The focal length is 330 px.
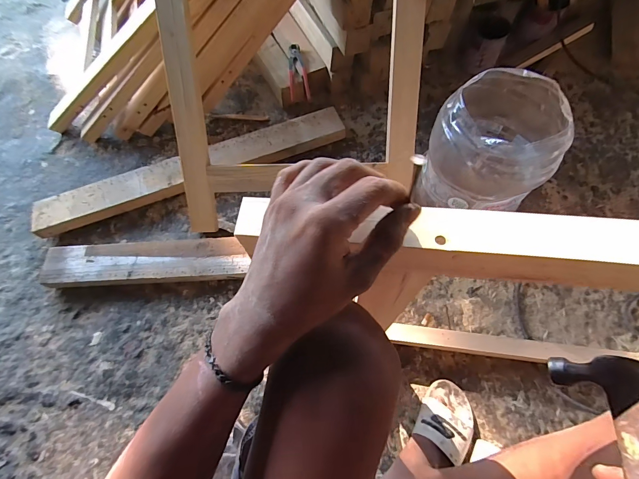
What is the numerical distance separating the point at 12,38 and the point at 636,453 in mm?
2005

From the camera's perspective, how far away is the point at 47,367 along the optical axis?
760 millimetres

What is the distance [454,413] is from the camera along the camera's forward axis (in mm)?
667

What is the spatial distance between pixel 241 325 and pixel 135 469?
5.33 inches

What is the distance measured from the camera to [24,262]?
34.81 inches

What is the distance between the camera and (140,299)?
0.803 metres

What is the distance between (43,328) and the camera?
80.1cm

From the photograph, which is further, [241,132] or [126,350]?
[241,132]

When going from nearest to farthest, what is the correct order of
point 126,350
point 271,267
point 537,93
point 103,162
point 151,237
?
point 271,267 < point 537,93 < point 126,350 < point 151,237 < point 103,162

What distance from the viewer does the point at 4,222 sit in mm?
927

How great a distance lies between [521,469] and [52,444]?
868 mm

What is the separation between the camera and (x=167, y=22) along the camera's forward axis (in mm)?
687

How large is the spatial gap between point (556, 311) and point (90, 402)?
106.7cm

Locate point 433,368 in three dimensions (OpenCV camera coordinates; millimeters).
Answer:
(252, 285, 727)

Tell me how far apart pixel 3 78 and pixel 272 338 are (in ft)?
5.226

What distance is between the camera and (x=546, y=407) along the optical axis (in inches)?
27.17

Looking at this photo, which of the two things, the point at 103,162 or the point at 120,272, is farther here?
the point at 103,162

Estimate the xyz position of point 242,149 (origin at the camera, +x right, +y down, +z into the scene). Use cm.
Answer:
(-21.9, -25.6, 93.5)

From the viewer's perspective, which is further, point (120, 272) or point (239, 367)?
point (120, 272)

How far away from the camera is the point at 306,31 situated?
1.060 m

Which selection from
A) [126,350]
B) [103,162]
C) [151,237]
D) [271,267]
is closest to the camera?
[271,267]

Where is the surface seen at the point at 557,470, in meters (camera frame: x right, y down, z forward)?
(0.273, 0.265, 0.378)

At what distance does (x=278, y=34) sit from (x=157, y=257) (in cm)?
81.8
